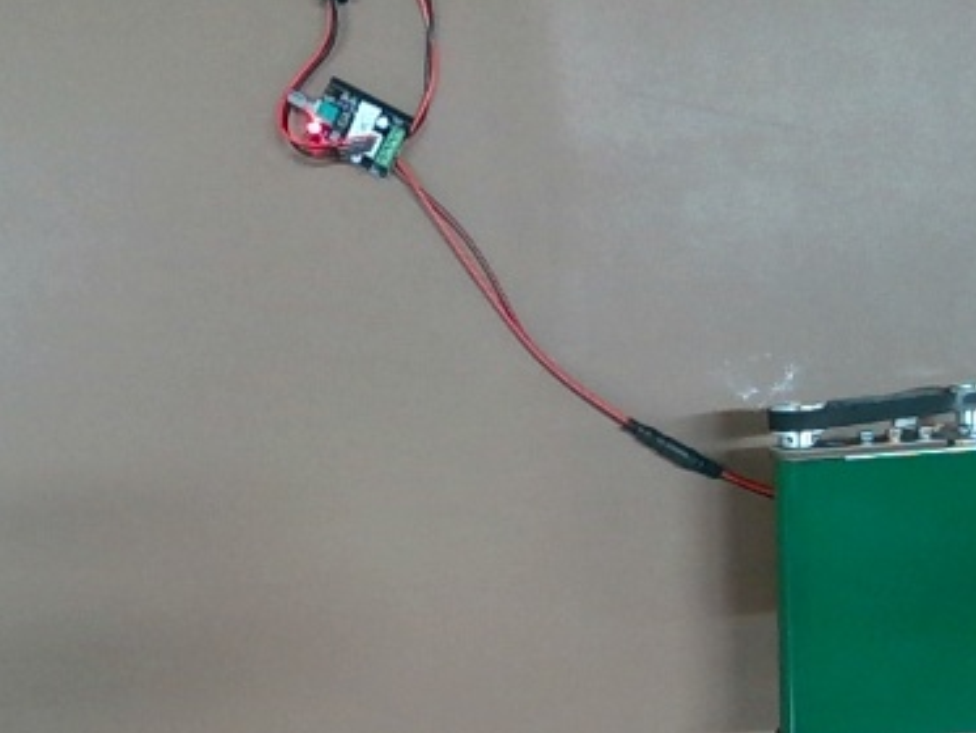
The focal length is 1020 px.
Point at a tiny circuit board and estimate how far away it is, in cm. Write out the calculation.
Pixel: (357, 119)
Edges: (312, 105), (399, 148)
Apparent span = √((399 - 312)² + (148 - 105)²) = 97 px
Actual span ≈ 5.1 cm
Distance from the camera = focal length · actual span / apparent span = 1020 · 5.1 / 97 = 53.6 cm
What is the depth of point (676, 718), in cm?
59.1
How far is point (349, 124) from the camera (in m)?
0.54
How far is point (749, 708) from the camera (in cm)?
58.9
